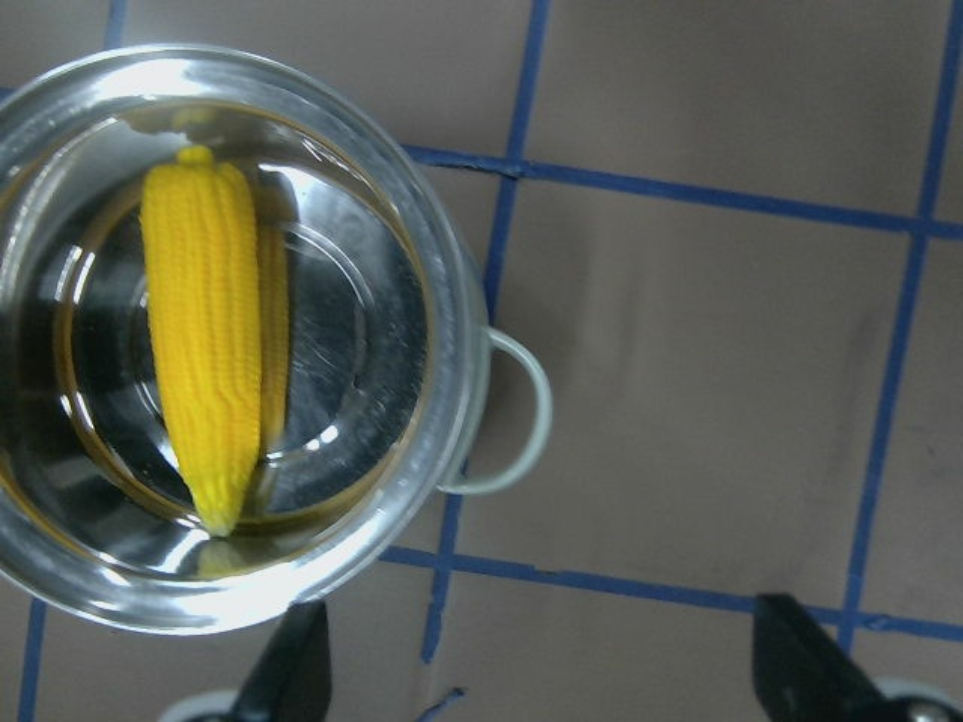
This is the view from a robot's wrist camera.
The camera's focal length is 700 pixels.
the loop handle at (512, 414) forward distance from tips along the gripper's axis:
252 millimetres
